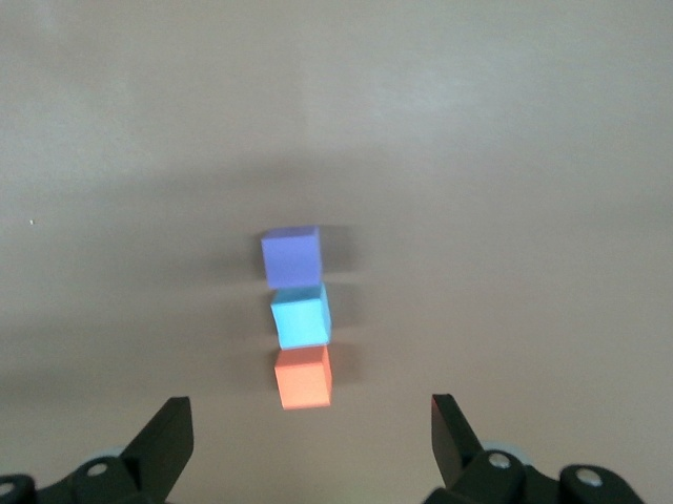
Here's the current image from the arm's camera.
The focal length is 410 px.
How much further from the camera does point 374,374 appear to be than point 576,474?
approximately 0.485 m
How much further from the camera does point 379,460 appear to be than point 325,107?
approximately 0.148 m
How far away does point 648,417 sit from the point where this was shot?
approximately 0.581 m
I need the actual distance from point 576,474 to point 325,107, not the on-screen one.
approximately 0.449 m
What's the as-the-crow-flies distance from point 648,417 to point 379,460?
approximately 0.395 m
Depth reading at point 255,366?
approximately 0.587 m
